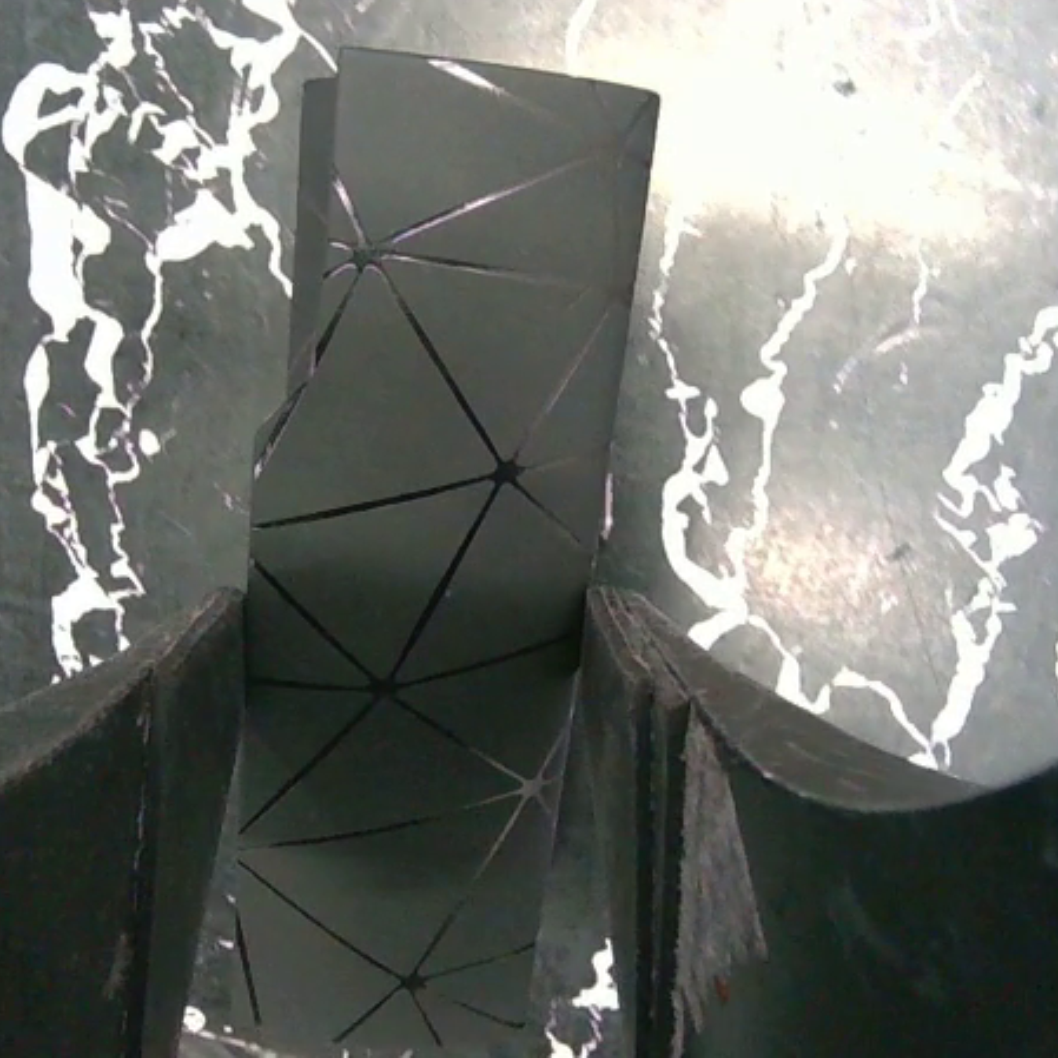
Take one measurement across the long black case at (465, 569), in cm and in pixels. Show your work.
True span ≈ 5.2 cm
Edges: (249, 540), (588, 586)
Span in the image = √((588 − 249)² + (586 − 540)²) = 342 px
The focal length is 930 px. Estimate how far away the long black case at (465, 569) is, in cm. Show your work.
Depth = focal length × true span ÷ span in the image = 930 × 5.2 ÷ 342 = 14.1 cm
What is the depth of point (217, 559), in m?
0.196
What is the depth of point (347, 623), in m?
0.142
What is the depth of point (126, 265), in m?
0.184
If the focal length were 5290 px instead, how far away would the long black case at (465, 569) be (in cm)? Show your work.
Depth = focal length × true span ÷ span in the image = 5290 × 5.2 ÷ 342 = 80.4 cm
